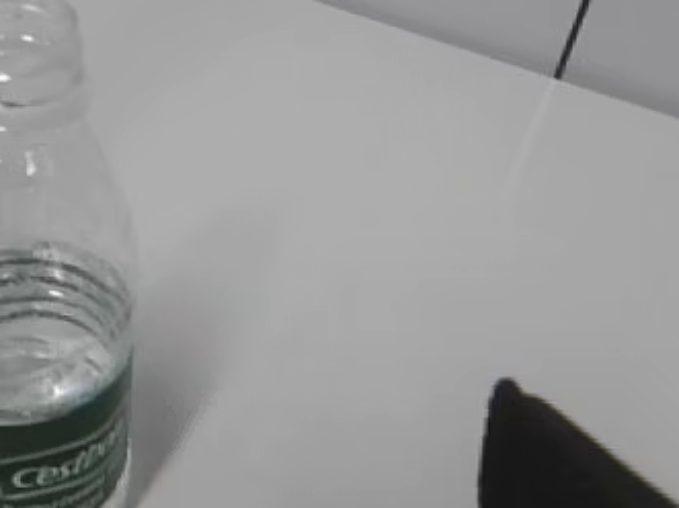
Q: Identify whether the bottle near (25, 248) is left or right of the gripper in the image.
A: left
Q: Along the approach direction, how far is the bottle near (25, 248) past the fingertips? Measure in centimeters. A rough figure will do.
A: Around 11 cm forward.
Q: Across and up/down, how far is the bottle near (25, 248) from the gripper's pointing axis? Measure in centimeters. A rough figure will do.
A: You'd move 4 cm left and 2 cm down.
